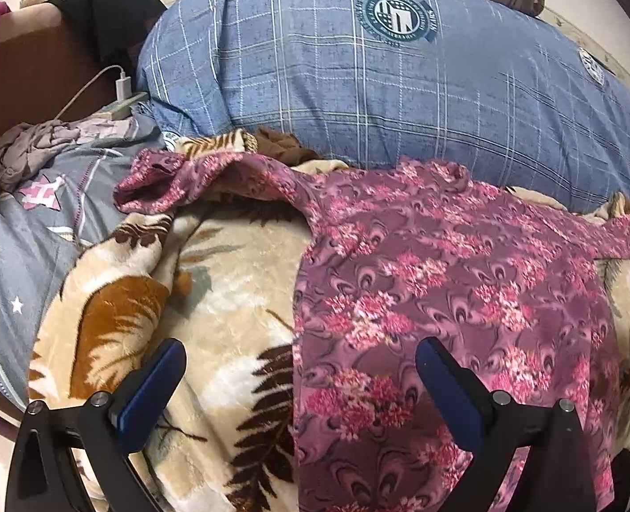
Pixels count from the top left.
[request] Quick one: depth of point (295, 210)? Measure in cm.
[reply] 34.1 centimeters
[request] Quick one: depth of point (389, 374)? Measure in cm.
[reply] 17.3 centimeters
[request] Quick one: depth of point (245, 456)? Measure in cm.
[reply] 13.8 centimeters
